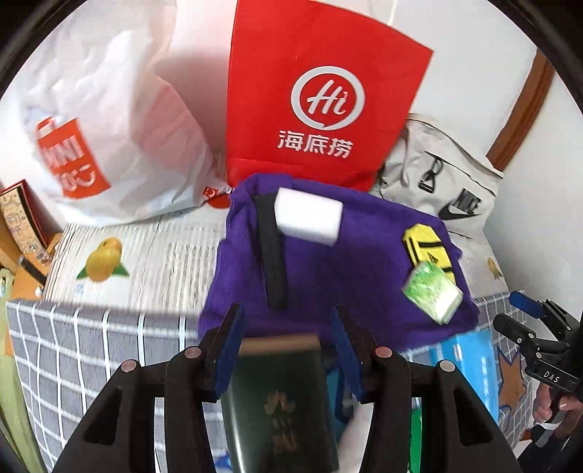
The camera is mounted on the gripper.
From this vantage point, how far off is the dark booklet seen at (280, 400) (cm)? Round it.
13 centimeters

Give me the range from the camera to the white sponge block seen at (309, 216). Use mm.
254 millimeters

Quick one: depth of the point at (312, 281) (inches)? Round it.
10 inches

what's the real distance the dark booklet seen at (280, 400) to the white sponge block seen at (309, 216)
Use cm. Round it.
19 centimeters

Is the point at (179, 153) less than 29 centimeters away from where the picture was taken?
yes

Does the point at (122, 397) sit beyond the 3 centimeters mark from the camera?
yes

